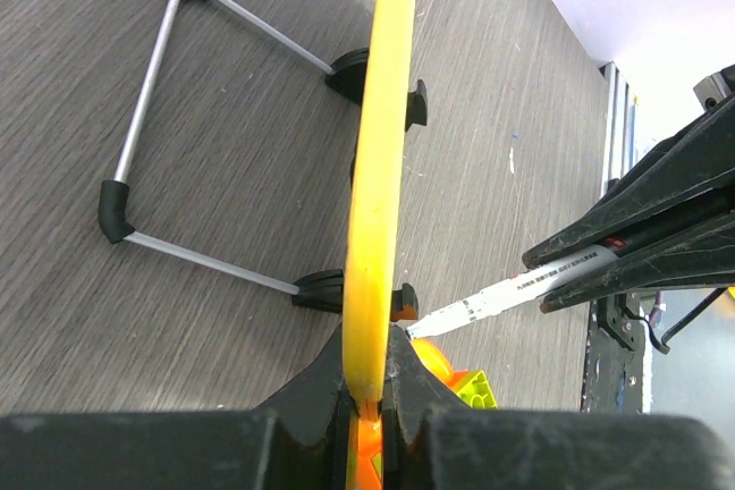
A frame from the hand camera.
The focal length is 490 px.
Scanning the photo bottom row first and moving up, which gets encountered earlier, the lime-green studded brick seen at (480, 391) or the white marker seen at (526, 286)? -> the lime-green studded brick
If the photo is cropped starting at the lower edge, would the lime-green studded brick seen at (480, 391) be removed before the white marker seen at (526, 286)? -> yes
If a depth image from this camera shows near things brighter, would the lime-green studded brick seen at (480, 391) appear brighter than the white marker seen at (526, 286)? -> no
Sliding the camera sideways to centre the white marker seen at (526, 286), which way should it move, left or right? -> right
